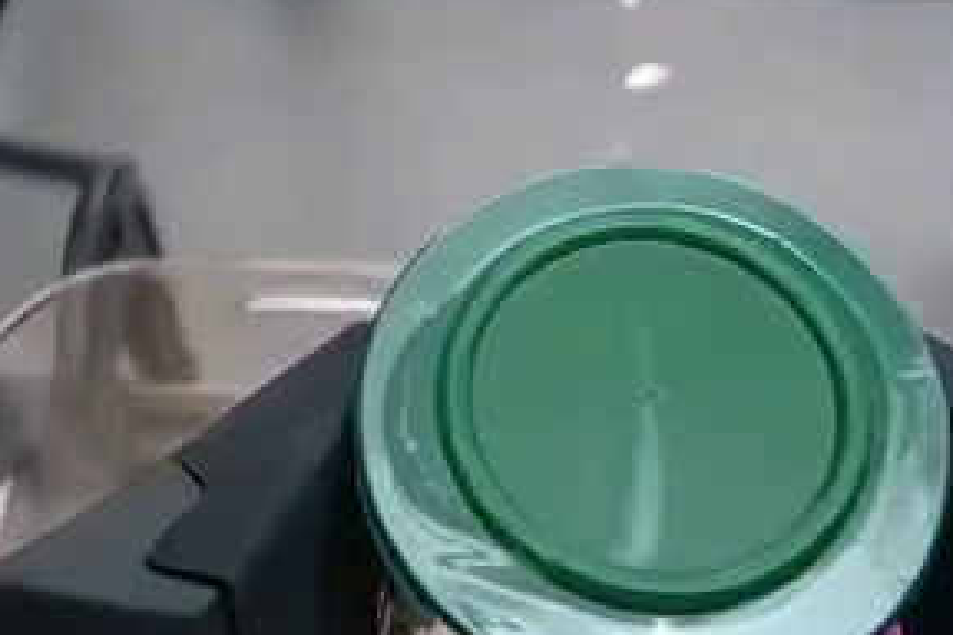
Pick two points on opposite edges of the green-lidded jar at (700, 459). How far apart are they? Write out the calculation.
Real span ≈ 4.3 cm
Edge pixels: (362, 459), (948, 459)
Apparent span = 948 - 362 = 586 px
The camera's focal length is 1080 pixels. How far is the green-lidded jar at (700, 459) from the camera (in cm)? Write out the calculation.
Distance from the camera = focal length · real span / apparent span = 1080 · 4.3 / 586 = 7.9 cm
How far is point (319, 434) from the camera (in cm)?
7.8
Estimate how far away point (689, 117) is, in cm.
156.1
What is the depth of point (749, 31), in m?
1.672
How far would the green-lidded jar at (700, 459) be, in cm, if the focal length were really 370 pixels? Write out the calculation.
Distance from the camera = focal length · real span / apparent span = 370 · 4.3 / 586 = 2.7 cm
